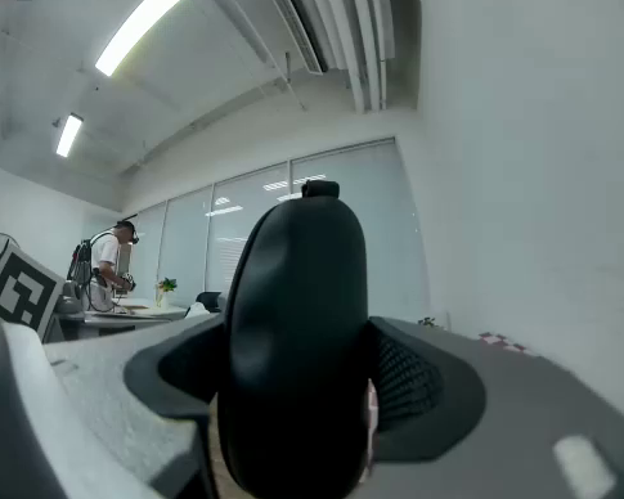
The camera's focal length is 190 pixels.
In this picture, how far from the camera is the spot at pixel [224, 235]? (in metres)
2.009 metres
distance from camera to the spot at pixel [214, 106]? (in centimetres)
195.9 centimetres
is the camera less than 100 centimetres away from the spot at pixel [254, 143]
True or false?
false
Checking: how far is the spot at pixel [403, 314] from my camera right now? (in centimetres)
139.3 centimetres
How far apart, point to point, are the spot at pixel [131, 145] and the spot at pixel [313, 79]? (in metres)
3.246 metres
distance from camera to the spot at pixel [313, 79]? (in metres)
1.915 metres
